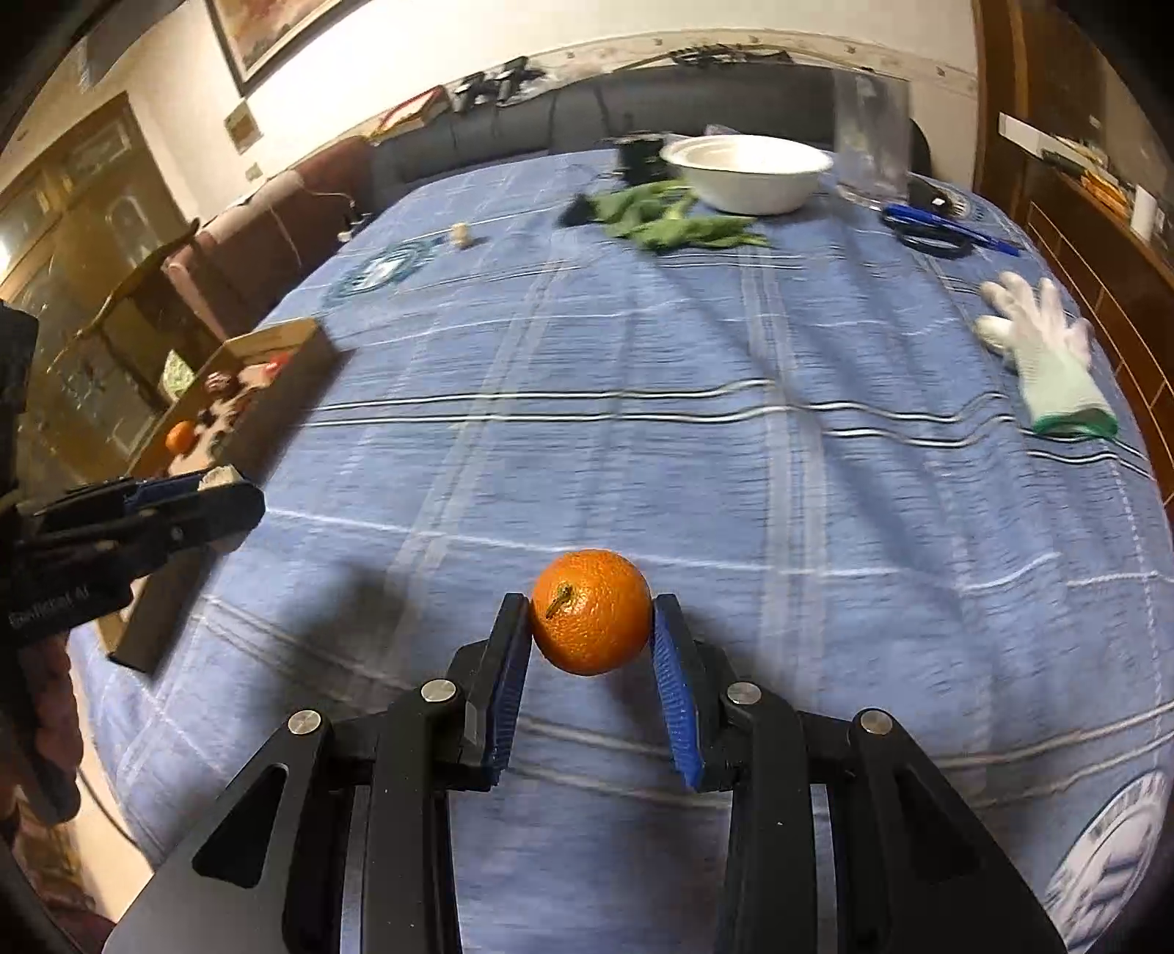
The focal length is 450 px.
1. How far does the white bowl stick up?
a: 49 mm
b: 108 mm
a
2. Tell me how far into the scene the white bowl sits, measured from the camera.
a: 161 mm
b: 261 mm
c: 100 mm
b
